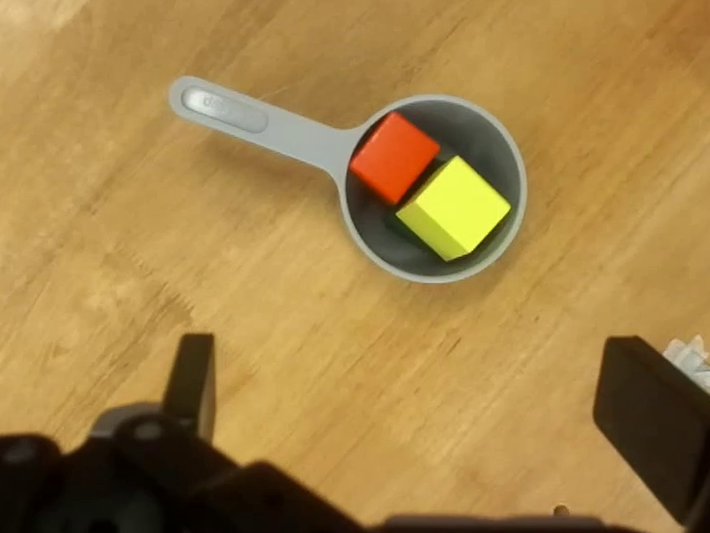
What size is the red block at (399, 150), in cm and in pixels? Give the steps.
True size ≈ 3.5 cm
Opposite edges: (368, 190), (417, 127)
Apparent size = √((417 − 368)² + (190 − 127)²) = 80 px
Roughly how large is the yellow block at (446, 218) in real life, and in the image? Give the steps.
True size ≈ 4.1 cm
Opposite edges: (424, 243), (484, 179)
Apparent size = √((484 − 424)² + (243 − 179)²) = 88 px
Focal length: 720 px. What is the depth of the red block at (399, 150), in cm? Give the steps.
Depth = focal length × true size ÷ apparent size = 720 × 3.5 ÷ 80 = 31.5 cm
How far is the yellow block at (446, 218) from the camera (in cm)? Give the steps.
Depth = focal length × true size ÷ apparent size = 720 × 4.1 ÷ 88 = 33.5 cm
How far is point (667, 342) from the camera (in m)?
0.395
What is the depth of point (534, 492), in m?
0.395
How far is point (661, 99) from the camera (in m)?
0.389
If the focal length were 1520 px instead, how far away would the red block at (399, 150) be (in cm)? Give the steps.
Depth = focal length × true size ÷ apparent size = 1520 × 3.5 ÷ 80 = 66.5 cm
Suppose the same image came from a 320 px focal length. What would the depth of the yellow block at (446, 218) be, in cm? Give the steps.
Depth = focal length × true size ÷ apparent size = 320 × 4.1 ÷ 88 = 14.9 cm
